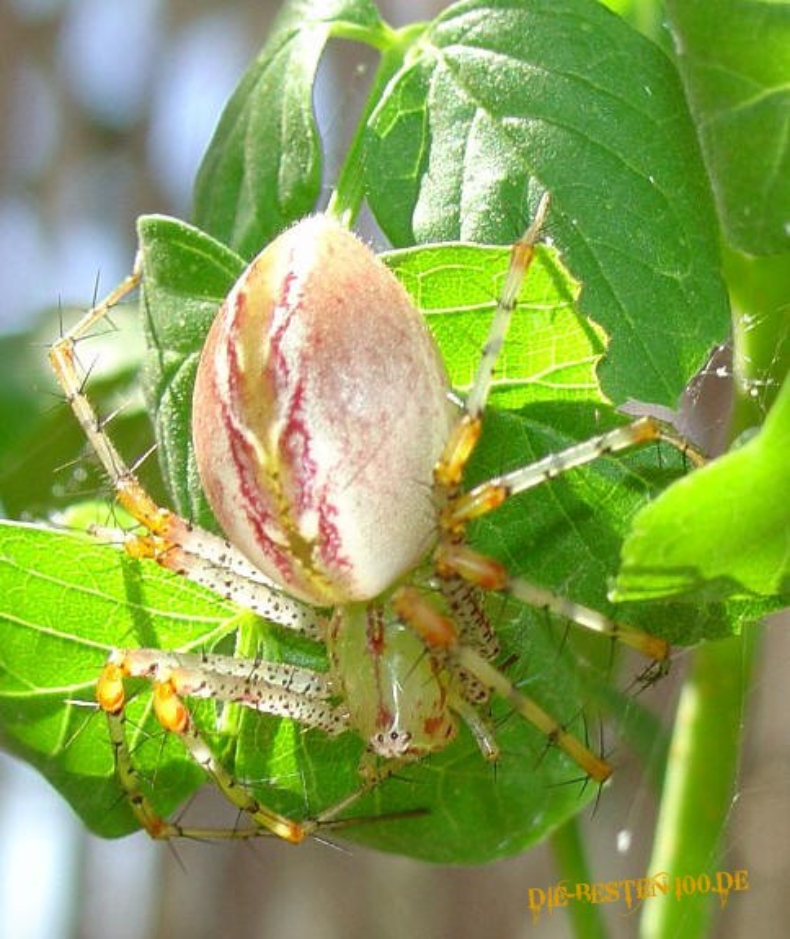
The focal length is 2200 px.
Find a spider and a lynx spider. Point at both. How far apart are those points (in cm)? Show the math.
Spider: pixel (338, 523), depth ≈ 7.6 cm
Lynx spider: pixel (382, 623), depth ≈ 8.6 cm
Offset across the image ≈ 0.4 cm
Depth offset = 8.6 − 7.6 = 1.0 cm
Straight-line distance = √(offset across the image² + depth offset²) = √(0.4² + 1.0²) = 1.1 cm
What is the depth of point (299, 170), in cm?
8.2
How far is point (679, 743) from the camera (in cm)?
8.7
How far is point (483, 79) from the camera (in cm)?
7.6
